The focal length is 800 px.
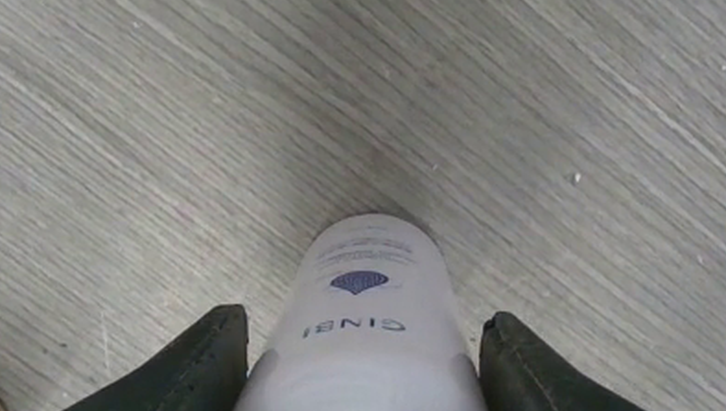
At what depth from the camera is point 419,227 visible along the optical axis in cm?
23.0

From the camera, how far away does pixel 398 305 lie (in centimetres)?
14.0

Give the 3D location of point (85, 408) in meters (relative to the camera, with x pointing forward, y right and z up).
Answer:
(0.096, -0.033, -0.024)

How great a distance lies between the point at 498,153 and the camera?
0.739 feet

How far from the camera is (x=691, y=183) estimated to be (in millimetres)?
227

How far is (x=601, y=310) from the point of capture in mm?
235

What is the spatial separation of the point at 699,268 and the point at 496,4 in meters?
0.097

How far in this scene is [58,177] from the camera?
22.7 cm

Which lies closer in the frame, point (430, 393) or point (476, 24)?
point (430, 393)

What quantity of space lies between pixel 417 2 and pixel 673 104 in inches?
3.03

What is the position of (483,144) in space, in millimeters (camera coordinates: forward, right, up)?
(225, 34, 17)

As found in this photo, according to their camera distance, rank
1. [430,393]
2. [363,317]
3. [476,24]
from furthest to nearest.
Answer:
[476,24] > [363,317] > [430,393]

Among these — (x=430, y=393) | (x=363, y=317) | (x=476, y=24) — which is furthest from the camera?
(x=476, y=24)

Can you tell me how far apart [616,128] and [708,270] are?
2.03 inches

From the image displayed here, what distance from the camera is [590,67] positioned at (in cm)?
22.0

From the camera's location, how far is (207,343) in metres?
0.122

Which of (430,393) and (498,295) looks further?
(498,295)

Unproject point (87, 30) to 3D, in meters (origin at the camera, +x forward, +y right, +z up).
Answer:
(0.219, -0.075, 0.047)

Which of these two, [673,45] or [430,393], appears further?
[673,45]

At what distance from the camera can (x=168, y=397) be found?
99mm

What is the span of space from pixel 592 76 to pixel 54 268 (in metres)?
0.163

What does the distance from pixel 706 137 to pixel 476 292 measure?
0.079m
